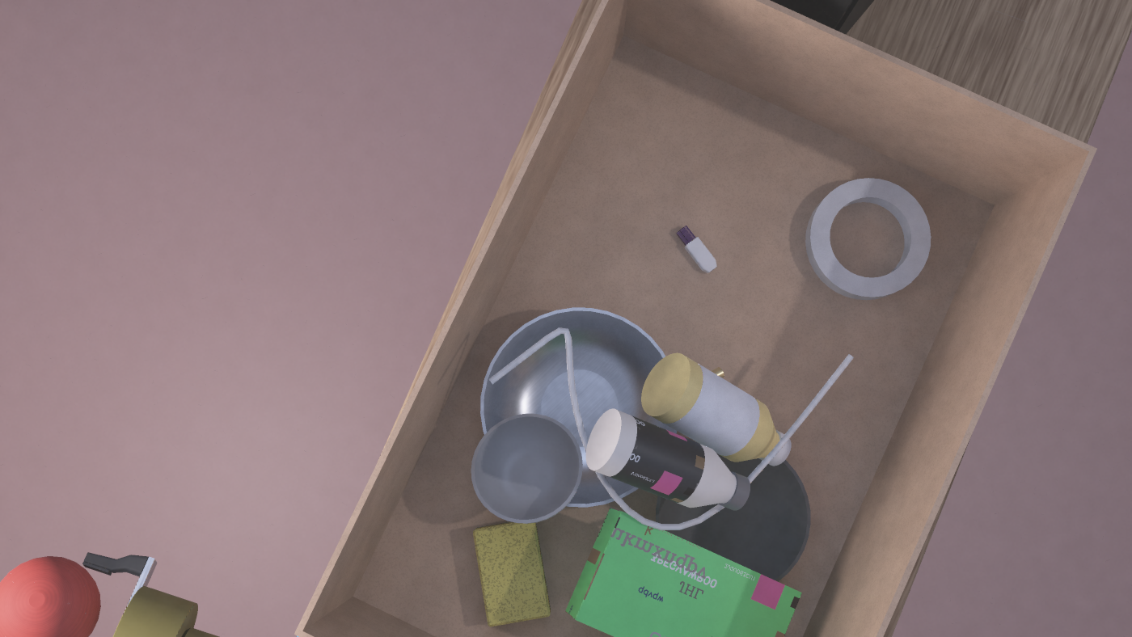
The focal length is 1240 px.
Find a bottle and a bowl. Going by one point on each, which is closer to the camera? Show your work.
Bottle: at (662, 463), depth ≈ 98.8 cm
Bowl: at (526, 468), depth ≈ 110.5 cm
Depths: 98.8 < 110.5
Closer to the camera: bottle
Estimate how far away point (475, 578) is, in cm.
114.9
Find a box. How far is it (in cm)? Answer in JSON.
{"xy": [673, 588], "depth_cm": 105.1}
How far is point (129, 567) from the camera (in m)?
1.047
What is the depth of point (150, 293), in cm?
201.1
